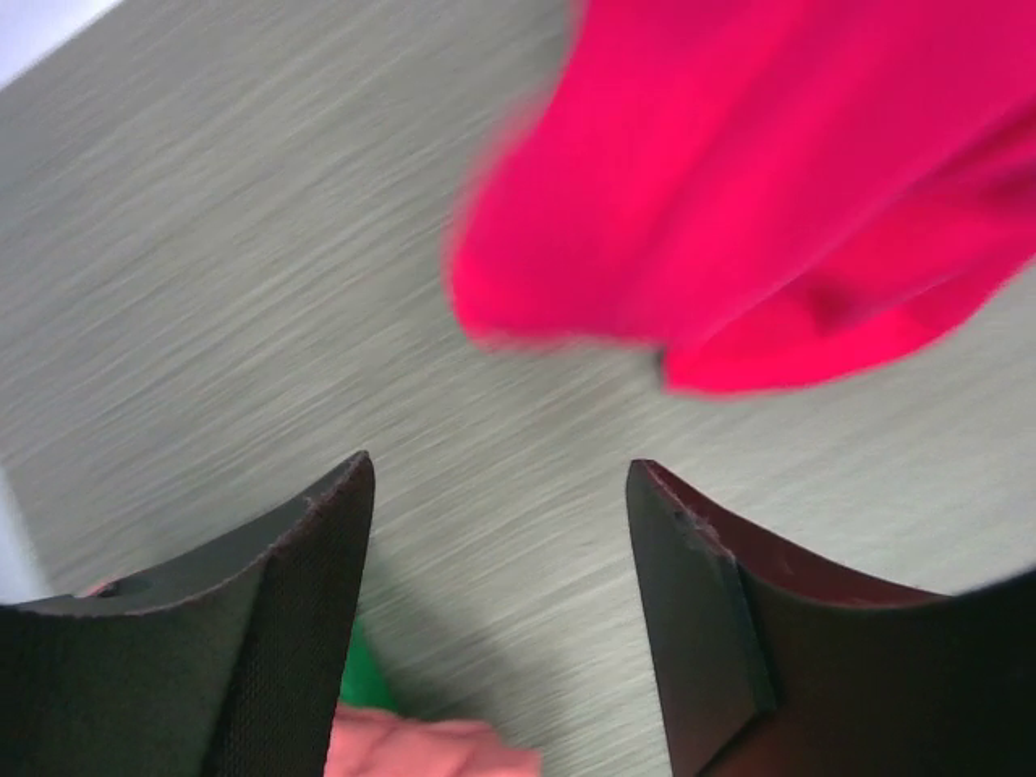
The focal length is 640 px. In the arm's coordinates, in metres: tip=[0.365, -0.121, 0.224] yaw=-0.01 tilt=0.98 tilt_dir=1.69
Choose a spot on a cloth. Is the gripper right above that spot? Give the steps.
Cloth: at (376, 743)
Spot straight below the gripper: (578, 457)
Offset right in the image ≈ -0.085 m
Offset up in the image ≈ -0.126 m
Image right, in the arm's axes = (cos(yaw), sin(yaw)) = (cos(-0.01), sin(-0.01)) = (1.000, -0.010)
Image up, in the arm's axes = (-sin(yaw), cos(yaw)) = (0.010, 1.000)
Move = offset right × image right + offset up × image up = -0.085 × (1.000, -0.010) + (-0.126) × (0.010, 1.000) = (-0.086, -0.125) m
Goal = tip + move = (0.365, -0.121) + (-0.086, -0.125) = (0.279, -0.246) m
Length of the move = √((-0.086)² + (-0.125)²) = 0.152 m
Lined up (within 0.02 m)? 0.152 ≥ 0.02, so no
